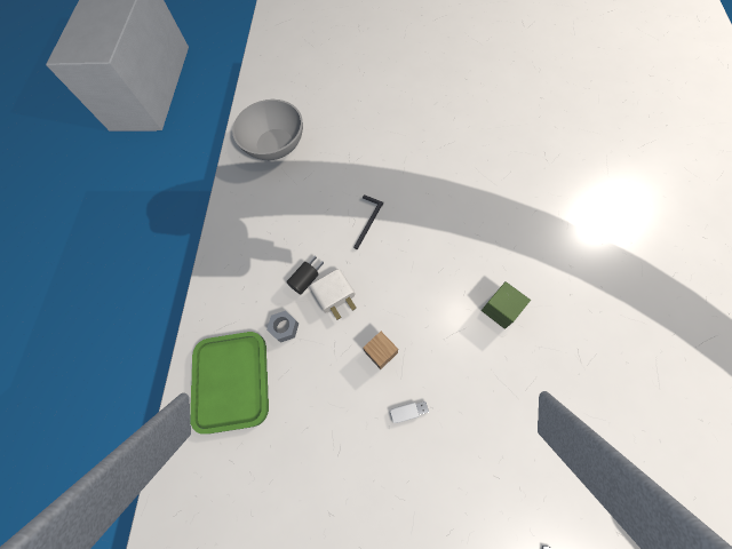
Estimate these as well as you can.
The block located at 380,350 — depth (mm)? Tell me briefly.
About 418 millimeters from the camera.
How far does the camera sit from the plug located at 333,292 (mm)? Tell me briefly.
455 millimeters from the camera.
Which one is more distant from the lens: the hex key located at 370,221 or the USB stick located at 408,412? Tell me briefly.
The hex key, by depth.
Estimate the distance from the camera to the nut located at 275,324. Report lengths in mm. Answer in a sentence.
Its depth is about 455 millimeters.
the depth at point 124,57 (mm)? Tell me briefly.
Approximately 1517 millimeters.
